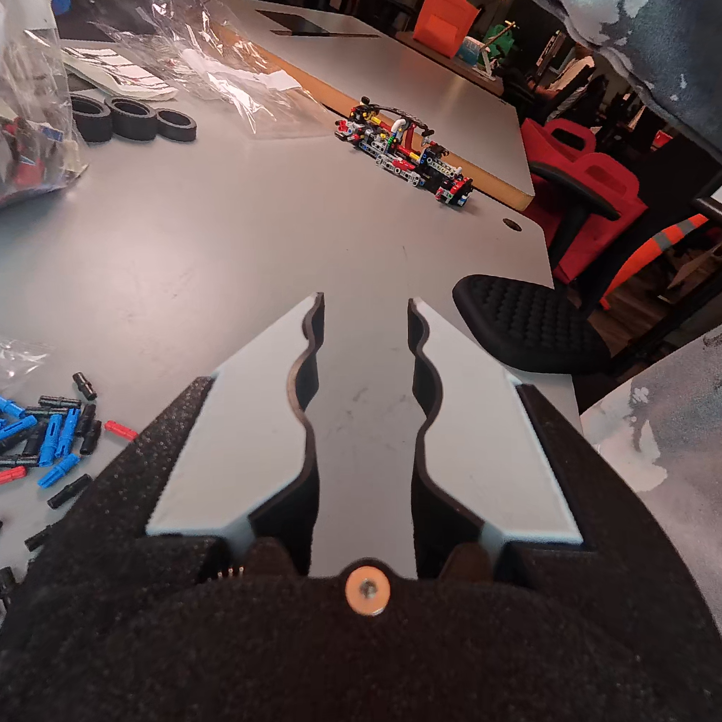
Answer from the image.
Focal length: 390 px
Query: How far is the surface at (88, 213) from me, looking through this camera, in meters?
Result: ~0.284 m
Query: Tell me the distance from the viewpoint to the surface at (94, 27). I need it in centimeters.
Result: ~46.9 cm
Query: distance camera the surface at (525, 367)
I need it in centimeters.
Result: ~35.7 cm
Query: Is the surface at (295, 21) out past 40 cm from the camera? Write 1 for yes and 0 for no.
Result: 1
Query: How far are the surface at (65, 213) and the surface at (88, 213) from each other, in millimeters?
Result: ~14 mm
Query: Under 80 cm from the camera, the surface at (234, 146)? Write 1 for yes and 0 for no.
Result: 1
